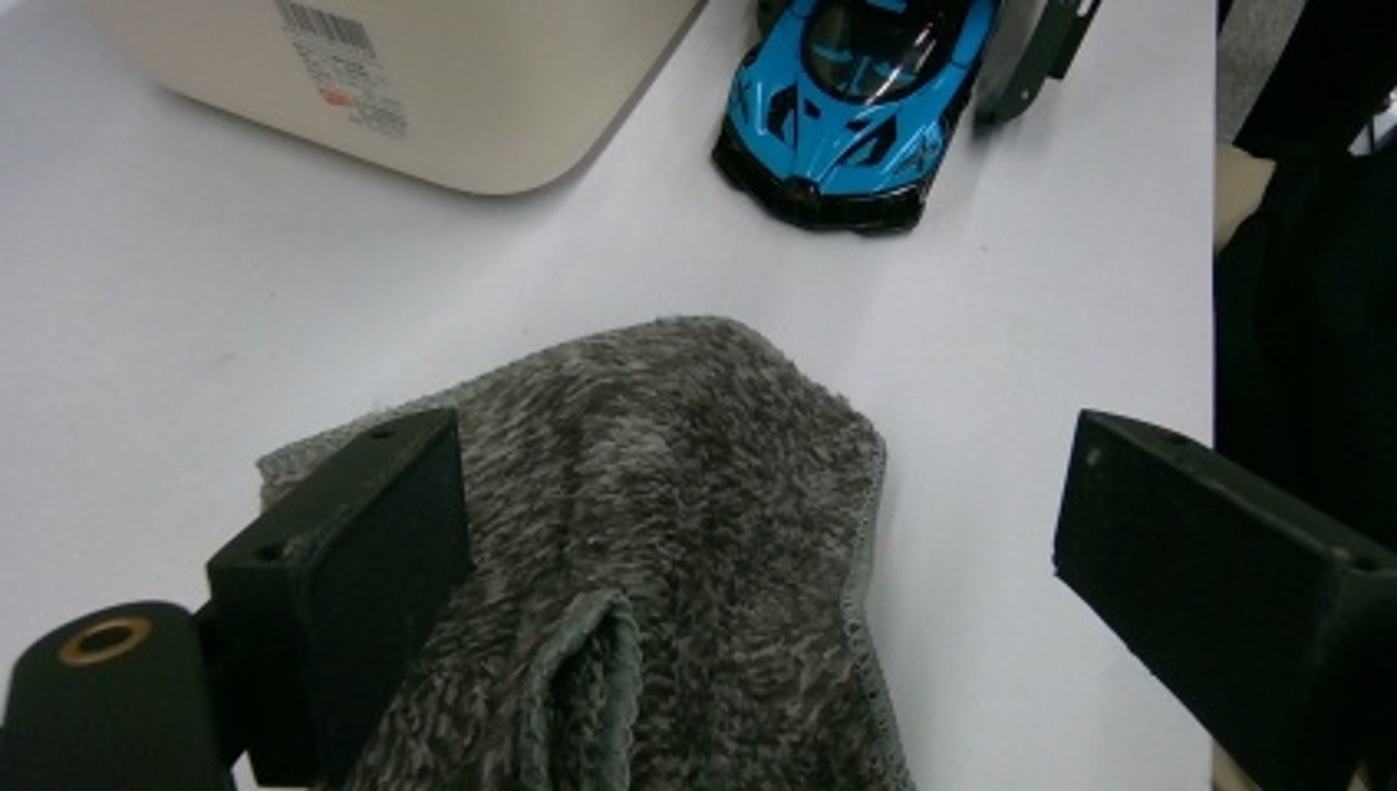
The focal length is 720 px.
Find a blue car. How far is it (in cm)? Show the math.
Location: (855, 74)
Edges: (744, 59), (950, 131)
Span in pixels = √((950 - 744)² + (131 - 59)²) = 218 px
Actual span ≈ 6.6 cm
Distance from the camera = focal length × actual span / span in pixels = 720 × 6.6 / 218 = 21.8 cm
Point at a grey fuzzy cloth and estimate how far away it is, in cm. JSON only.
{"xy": [647, 657], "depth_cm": 9.9}
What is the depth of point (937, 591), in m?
0.167
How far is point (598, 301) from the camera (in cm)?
20.4
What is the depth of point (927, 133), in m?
0.207
